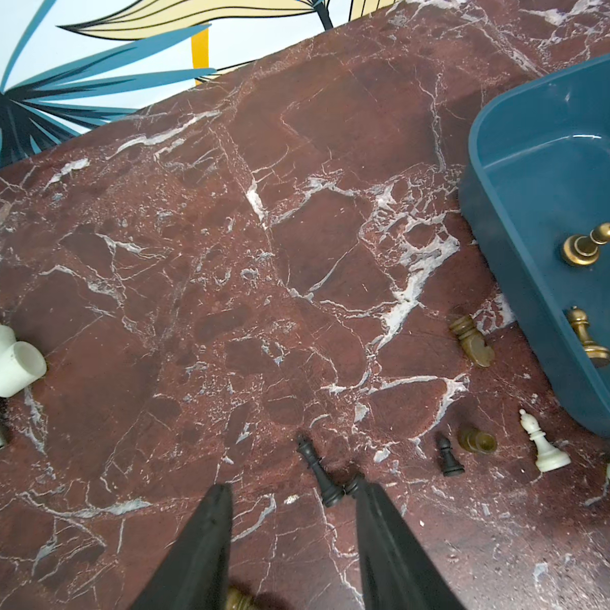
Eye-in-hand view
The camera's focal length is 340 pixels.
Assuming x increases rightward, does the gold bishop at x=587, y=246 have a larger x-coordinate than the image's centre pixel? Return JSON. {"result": "yes"}
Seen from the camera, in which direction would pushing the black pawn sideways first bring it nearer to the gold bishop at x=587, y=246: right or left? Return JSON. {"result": "right"}
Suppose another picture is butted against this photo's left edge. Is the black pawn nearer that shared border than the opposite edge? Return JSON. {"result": "no"}
